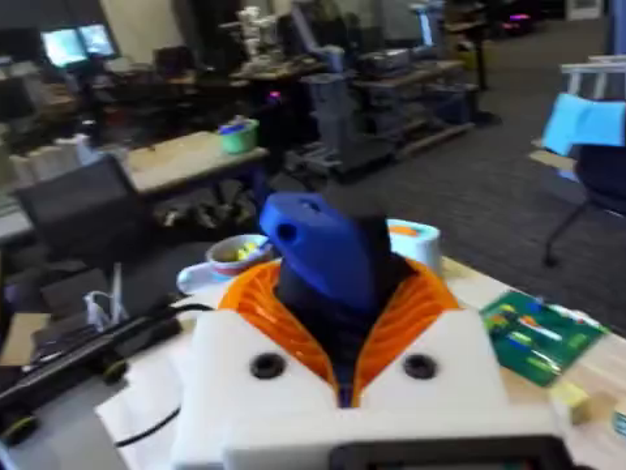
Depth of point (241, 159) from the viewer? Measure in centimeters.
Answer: approx. 206.8 centimeters
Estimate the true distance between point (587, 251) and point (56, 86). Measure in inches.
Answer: approx. 168.4 inches
